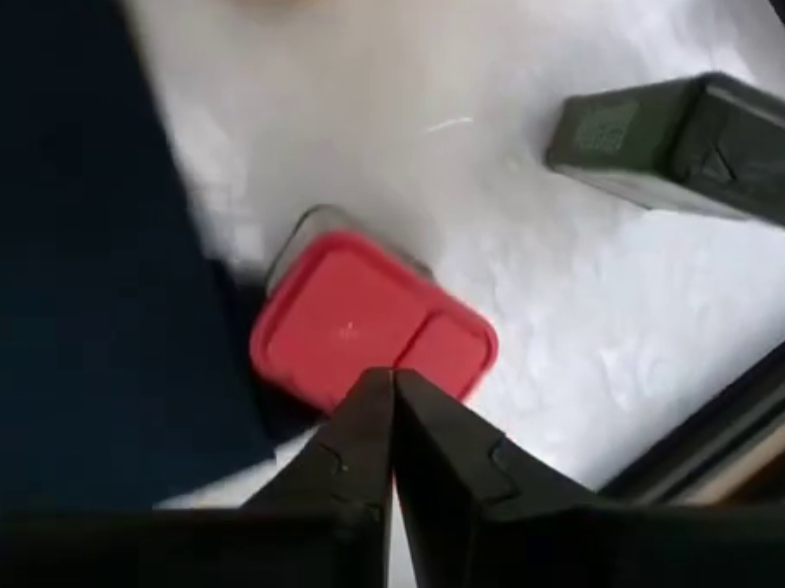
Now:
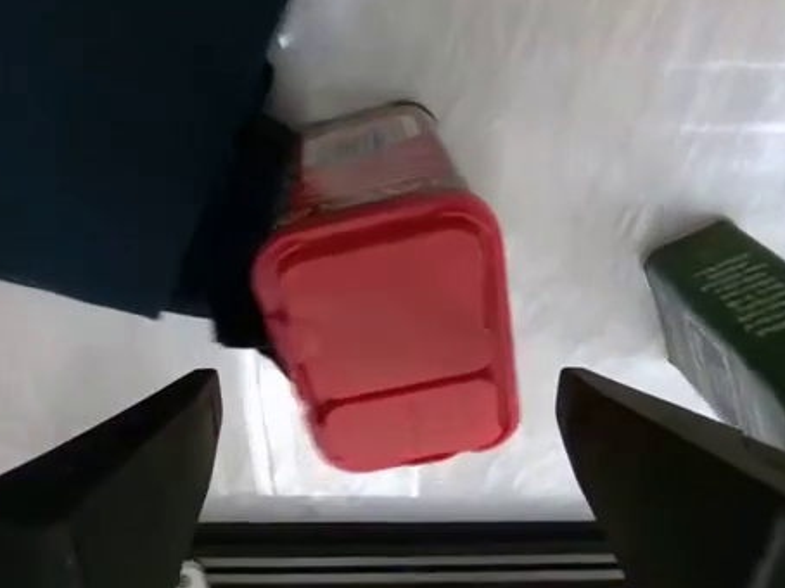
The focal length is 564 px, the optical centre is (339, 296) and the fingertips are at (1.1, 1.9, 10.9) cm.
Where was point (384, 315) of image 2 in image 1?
[343, 329]
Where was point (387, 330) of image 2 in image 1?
[353, 336]
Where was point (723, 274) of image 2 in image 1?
[584, 132]
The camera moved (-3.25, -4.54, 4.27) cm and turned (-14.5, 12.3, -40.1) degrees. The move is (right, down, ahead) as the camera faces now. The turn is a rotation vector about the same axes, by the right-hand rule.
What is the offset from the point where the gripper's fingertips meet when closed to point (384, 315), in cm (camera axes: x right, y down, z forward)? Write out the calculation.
In image 1: (343, 329)
Lens distortion: small
With the camera's turn undone = (343, 329) rotated by (14.5, -12.3, 40.1) degrees = (255, 147)
Disparity in y = 147 − 315 = -168 px
Pixels from centre = 147 − 296 = -149 px
Depth = (focal length × move down − pixels from centre × move ahead) ÷ disparity = (564 × (-4.54) − (-149) × 4.27) ÷ (-168) = (-2560.56 − (-636.23)) ÷ (-168) = -1924.33 ÷ (-168) = 11.5 cm
Right of the camera = (x − centre x) × depth ÷ focal length = (384 − 339) × 11.5 ÷ 564 = 0.9 cm
Down from the camera = (y − centre y) × depth ÷ focal length = (315 − 296) × 11.5 ÷ 564 = 0.4 cm
From the fingertips = (right, down, depth) − fingertips = (0.9, 0.4, 11.5) − (1.1, 1.9, 10.9) = (-0.2, -1.5, 0.6) cm
Between the fingers? maybe
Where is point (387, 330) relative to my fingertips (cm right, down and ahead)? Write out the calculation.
In image 1: (353, 336)
Lens distortion: small
With the camera's turn undone = (353, 336) rotated by (14.5, -12.3, 40.1) degrees = (259, 160)
Disparity in y = 160 − 330 = -170 px
Pixels from centre = 160 − 296 = -136 px
Depth = (focal length × move down − pixels from centre × move ahead) ÷ disparity = (564 × (-4.54) − (-136) × 4.27) ÷ (-170) = (-2560.56 − (-580.72)) ÷ (-170) = -1979.84 ÷ (-170) = 11.6 cm
Right of the camera = (x − centre x) × depth ÷ focal length = (387 − 339) × 11.6 ÷ 564 = 1.0 cm
Down from the camera = (y − centre y) × depth ÷ focal length = (330 − 296) × 11.6 ÷ 564 = 0.7 cm
From the fingertips = (right, down, depth) − fingertips = (1.0, 0.7, 11.6) − (1.1, 1.9, 10.9) = (-0.1, -1.2, 0.7) cm
Between the fingers? maybe
